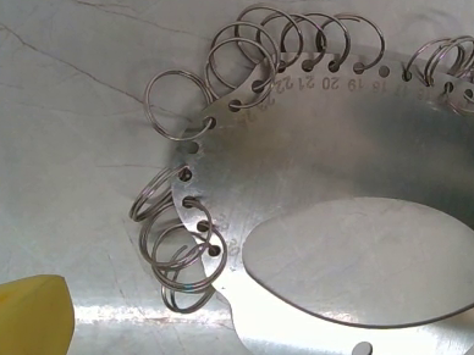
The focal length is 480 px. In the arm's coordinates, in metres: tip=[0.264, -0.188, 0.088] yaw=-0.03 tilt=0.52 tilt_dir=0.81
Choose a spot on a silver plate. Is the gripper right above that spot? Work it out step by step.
Silver plate: pixel (336, 136)
Going straight down, the gripper lands at: (212, 211)
Gap right in the image ≈ 0.044 m
Gap up in the image ≈ 0.023 m
Image right, in the arm's axes = (cos(yaw), sin(yaw)) = (cos(-0.03), sin(-0.03)) = (1.000, -0.030)
Image up, in the arm's axes = (-sin(yaw), cos(yaw)) = (0.030, 1.000)
Move = gap right × image right + gap up × image up = 0.044 × (1.000, -0.030) + 0.023 × (0.030, 1.000) = (0.045, 0.022) m
New position = tip + move = (0.264, -0.188) + (0.045, 0.022) = (0.309, -0.166) m
Length of the move = √(0.045² + 0.022²) = 0.050 m
Lined up (within 0.02 m)? 0.050 ≥ 0.02, so no
